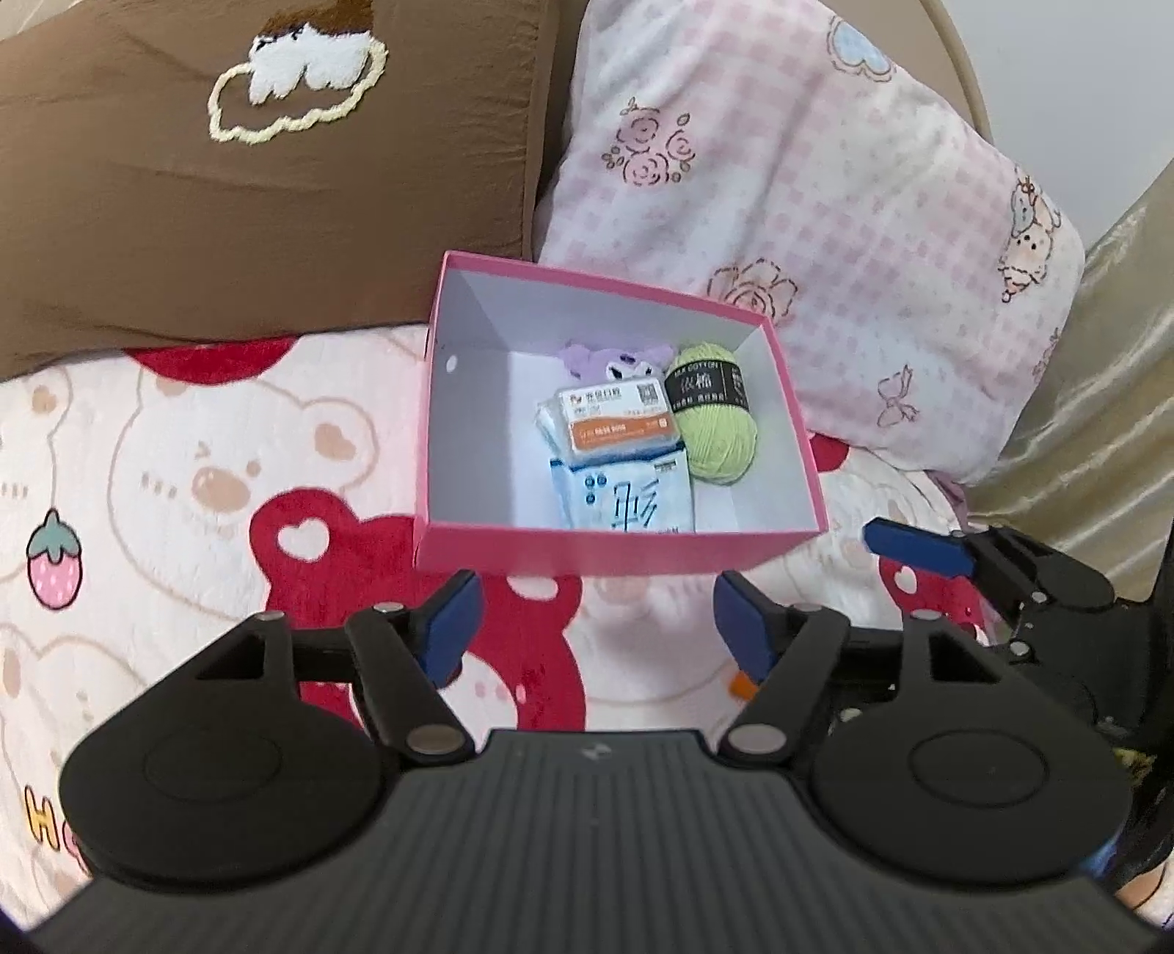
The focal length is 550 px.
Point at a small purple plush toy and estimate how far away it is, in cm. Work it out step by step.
Position in the image: (601, 365)
Endpoints: (564, 364), (667, 365)
Span in pixels = sqrt((667 - 564)^2 + (365 - 364)^2) = 103 px
Real span: about 9.4 cm
Distance = focal length * real span / span in pixels = 550 * 9.4 / 103 = 50.2 cm
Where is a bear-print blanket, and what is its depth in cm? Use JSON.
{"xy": [181, 492], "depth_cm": 32.3}
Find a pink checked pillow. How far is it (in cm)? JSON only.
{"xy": [752, 157], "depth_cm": 38.5}
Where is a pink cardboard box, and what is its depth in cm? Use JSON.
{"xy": [507, 472], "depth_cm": 42.8}
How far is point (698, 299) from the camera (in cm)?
43.7
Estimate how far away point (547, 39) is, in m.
0.330
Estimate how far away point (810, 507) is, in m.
0.395
